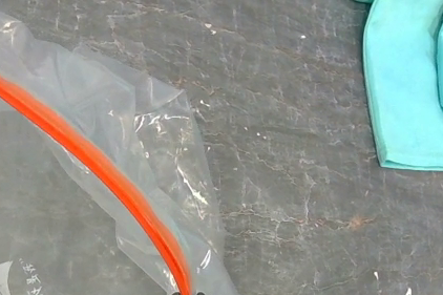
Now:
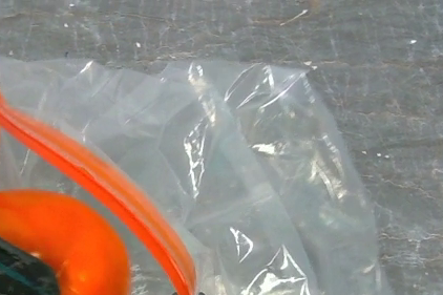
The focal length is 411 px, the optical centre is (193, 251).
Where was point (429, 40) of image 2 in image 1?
[316, 40]
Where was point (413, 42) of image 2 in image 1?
[302, 37]
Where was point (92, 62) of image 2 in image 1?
out of view
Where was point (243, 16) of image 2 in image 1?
out of view
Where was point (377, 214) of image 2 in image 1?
[247, 190]
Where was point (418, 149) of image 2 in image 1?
[291, 137]
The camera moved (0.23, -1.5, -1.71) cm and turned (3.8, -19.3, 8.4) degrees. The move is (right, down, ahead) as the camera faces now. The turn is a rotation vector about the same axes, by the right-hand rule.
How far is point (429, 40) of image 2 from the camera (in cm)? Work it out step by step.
Same point in image 1: (316, 40)
Lens distortion: small
Corrected for the turn = (316, 40) rotated by (-3.8, 19.3, -8.4) degrees = (445, 14)
Parallax in y = 14 - 40 = -26 px
Pixels from centre = 14 - 251 = -237 px
Depth = (focal length × move down - pixels from centre × move ahead) / parallax = (411 × (-1.5) - (-237) × (-1.71)) / (-26) = (-616.5 - 405.27) / (-26) = -1021.77 / (-26) = 39.3 cm
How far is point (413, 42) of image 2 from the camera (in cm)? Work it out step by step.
Same point in image 1: (302, 37)
Lens distortion: small
Corrected for the turn = (302, 37) rotated by (-3.8, 19.3, -8.4) degrees = (427, 17)
Parallax in y = 17 - 42 = -25 px
Pixels from centre = 17 - 251 = -234 px
Depth = (focal length × move down - pixels from centre × move ahead) / parallax = (411 × (-1.5) - (-234) × (-1.71)) / (-25) = (-616.5 - 400.14) / (-25) = -1016.64 / (-25) = 40.7 cm
